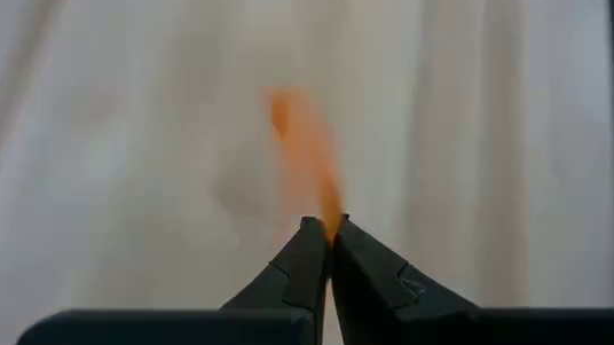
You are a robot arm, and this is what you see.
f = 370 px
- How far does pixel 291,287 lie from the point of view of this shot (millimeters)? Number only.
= 65
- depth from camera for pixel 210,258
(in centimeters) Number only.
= 15.9
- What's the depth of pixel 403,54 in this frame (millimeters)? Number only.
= 206
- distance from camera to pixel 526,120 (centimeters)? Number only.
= 21.9
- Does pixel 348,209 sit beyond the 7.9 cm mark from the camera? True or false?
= True
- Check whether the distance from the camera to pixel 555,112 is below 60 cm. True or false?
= True
